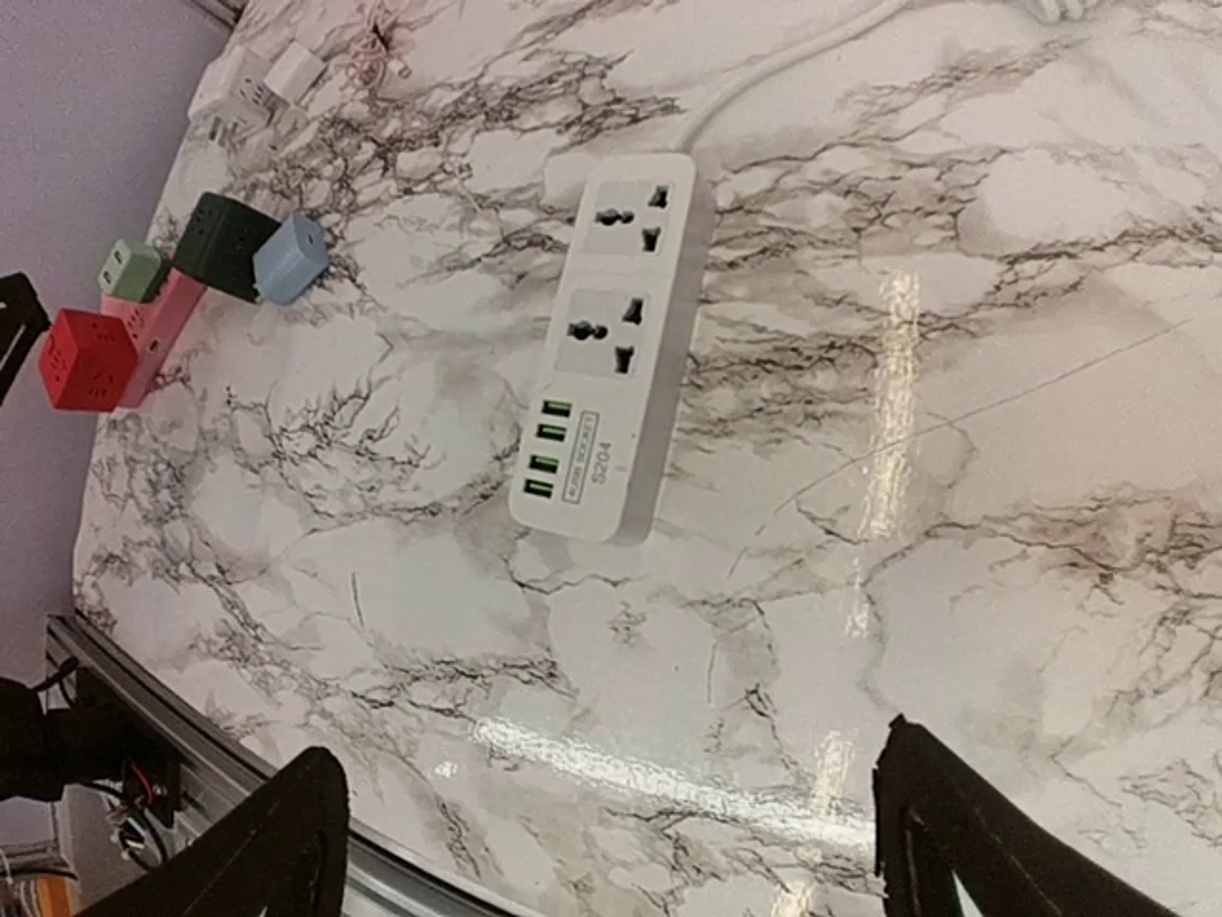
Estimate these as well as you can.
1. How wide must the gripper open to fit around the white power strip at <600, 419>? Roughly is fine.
The real-world width of the white power strip at <600, 419> is close to 53 mm.
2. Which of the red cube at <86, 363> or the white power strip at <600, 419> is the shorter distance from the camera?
The red cube at <86, 363> and the white power strip at <600, 419> differ in depth, and the closer of them is the white power strip.
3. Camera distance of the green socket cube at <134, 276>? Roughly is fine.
The distance from the camera to the green socket cube at <134, 276> comes out to 393 mm.
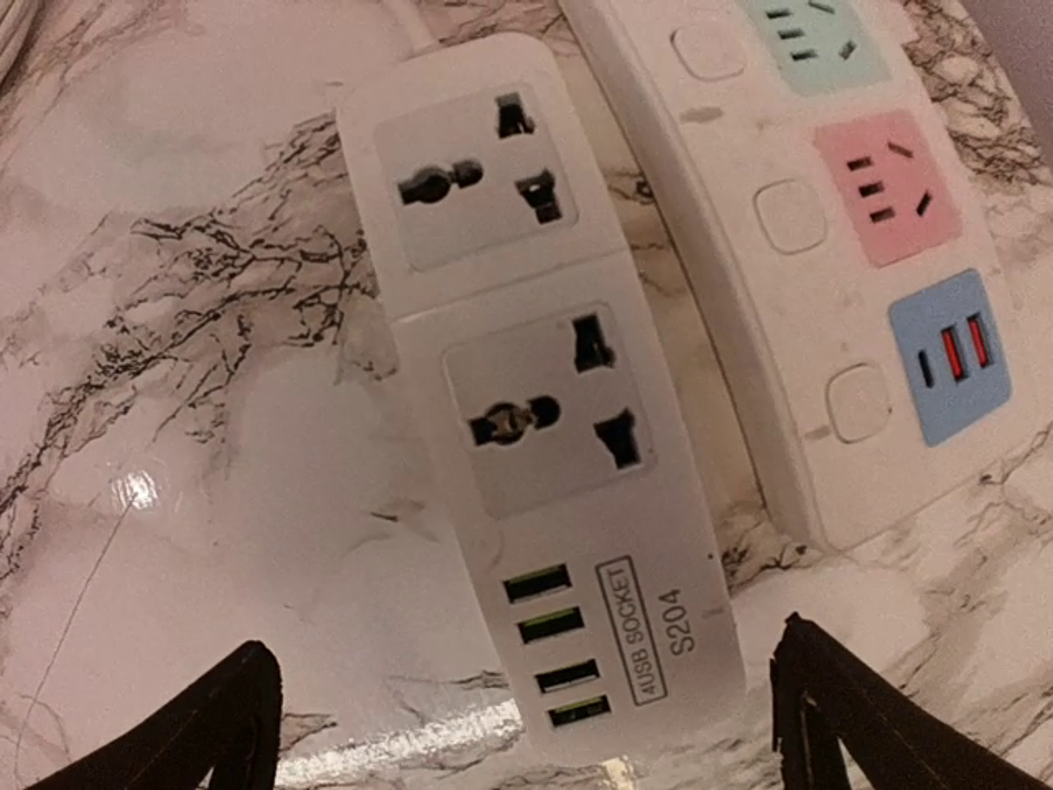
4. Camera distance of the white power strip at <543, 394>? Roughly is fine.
The distance from the camera to the white power strip at <543, 394> comes out to 107 mm.
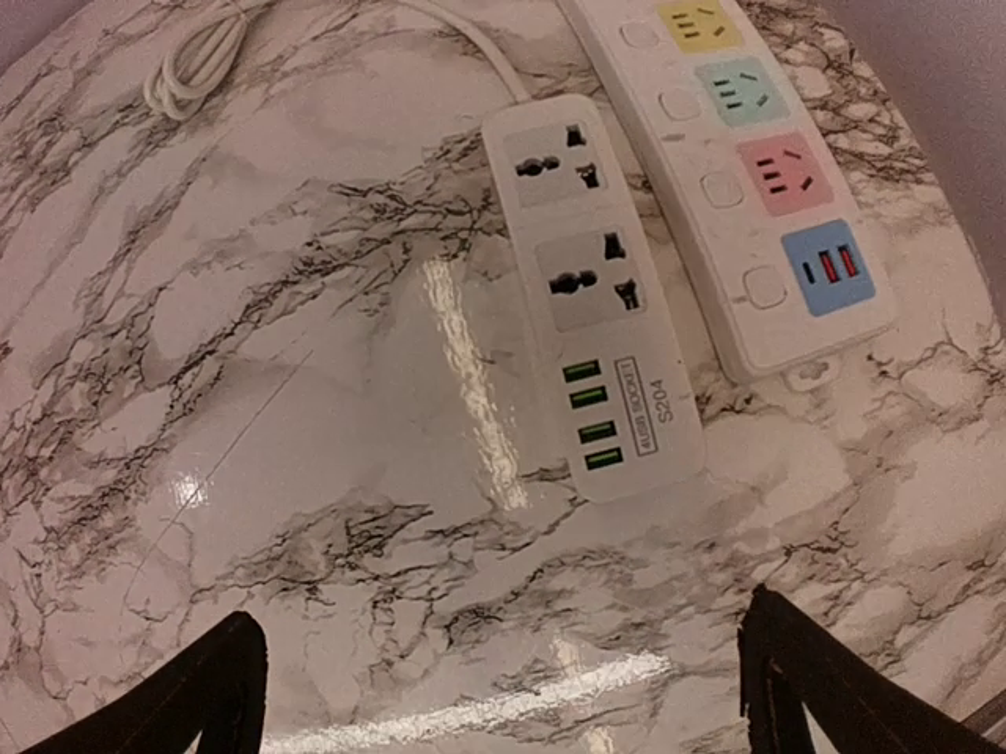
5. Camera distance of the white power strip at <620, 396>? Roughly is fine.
The distance from the camera to the white power strip at <620, 396> comes out to 185 mm.
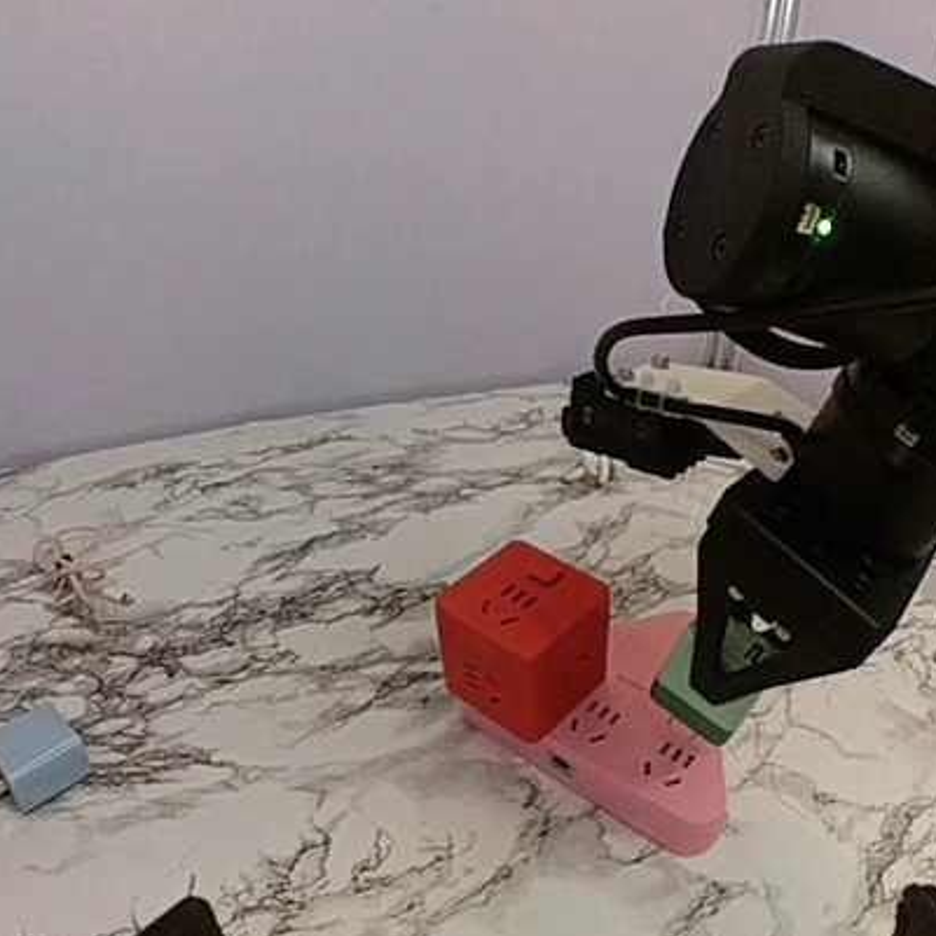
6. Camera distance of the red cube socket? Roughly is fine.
The distance from the camera to the red cube socket comes out to 336 mm.
